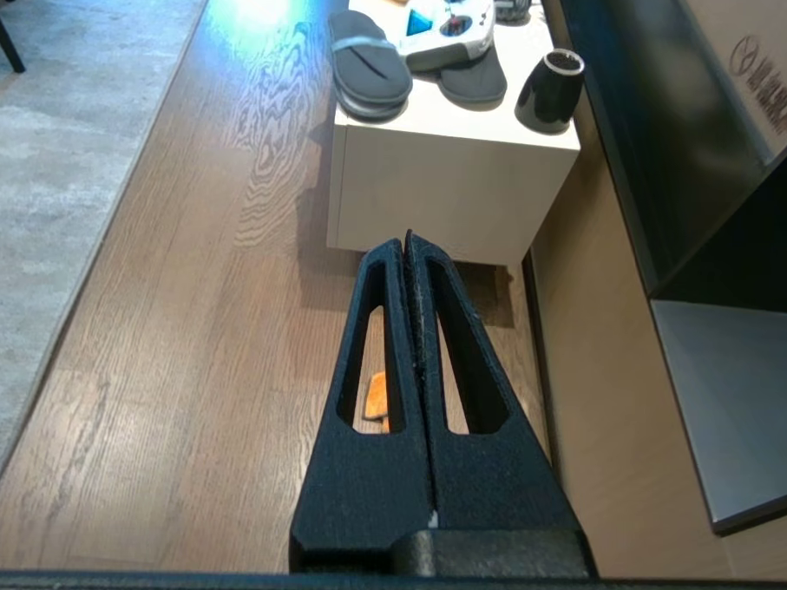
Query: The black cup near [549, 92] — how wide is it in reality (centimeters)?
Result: 8.5 cm.
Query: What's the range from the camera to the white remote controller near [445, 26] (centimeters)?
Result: 91.6 cm.
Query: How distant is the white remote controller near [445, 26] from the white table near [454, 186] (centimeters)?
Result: 26.0 cm.
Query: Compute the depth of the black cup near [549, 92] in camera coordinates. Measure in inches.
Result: 33.2 in.
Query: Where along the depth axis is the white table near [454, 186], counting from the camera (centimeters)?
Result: 93.8 cm.
